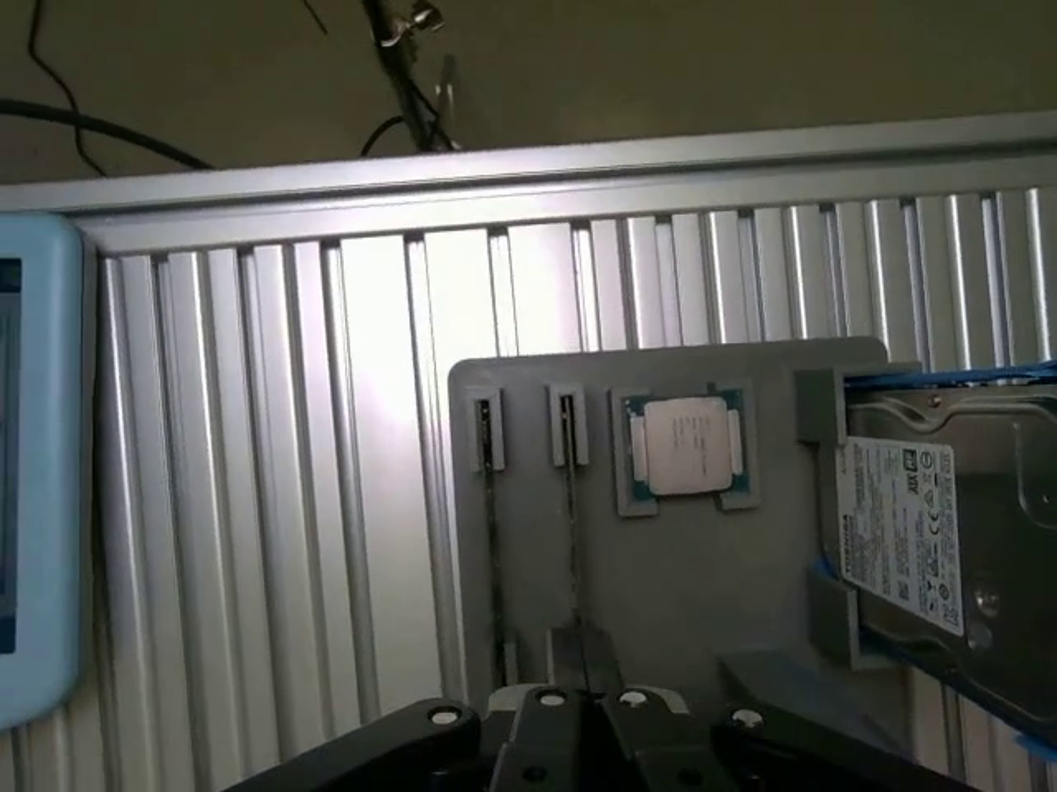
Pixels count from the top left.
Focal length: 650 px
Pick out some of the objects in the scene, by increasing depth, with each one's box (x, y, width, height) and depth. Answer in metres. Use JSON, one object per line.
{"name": "silver hard drive", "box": [822, 384, 235, 349], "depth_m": 0.210}
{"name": "light blue tablet device", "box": [0, 214, 96, 515], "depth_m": 0.270}
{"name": "gray plastic tray", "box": [449, 338, 456, 395], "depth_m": 0.301}

